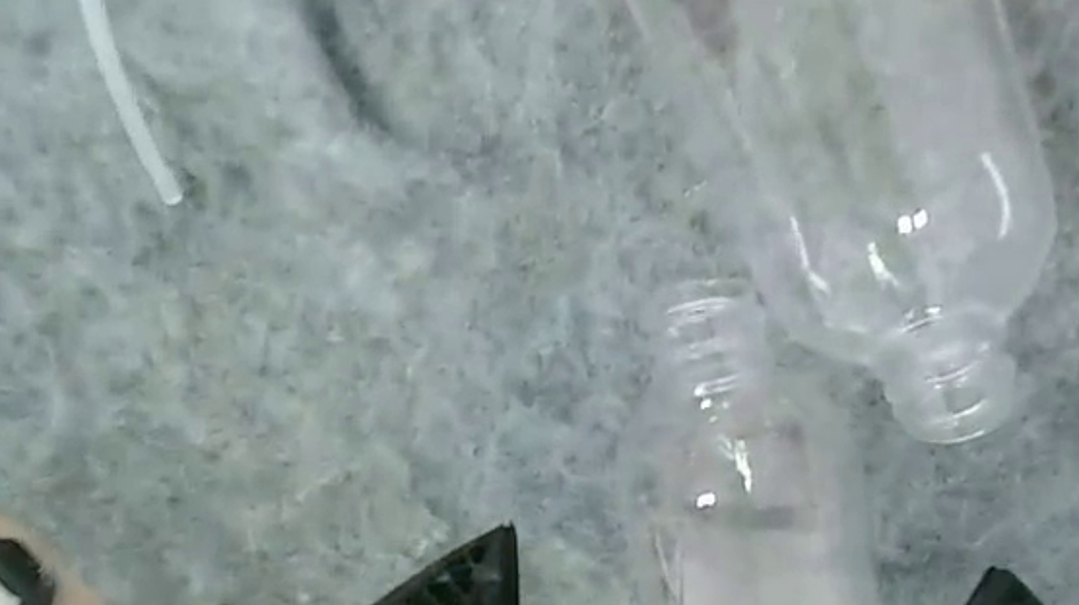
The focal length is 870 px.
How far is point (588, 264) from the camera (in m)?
0.156
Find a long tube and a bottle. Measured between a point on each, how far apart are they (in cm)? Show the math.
Long tube: at (96, 16), depth ≈ 13.9 cm
Bottle: at (849, 88), depth ≈ 14.2 cm
Offset in the image plane ≈ 12.1 cm
Depth offset = 14.2 - 13.9 = 0.3 cm
Total distance = √(offset in the image plane² + depth offset²) = √(12.1² + 0.3²) = 12.1 cm
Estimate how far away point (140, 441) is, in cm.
17.4
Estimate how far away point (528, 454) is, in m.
0.173
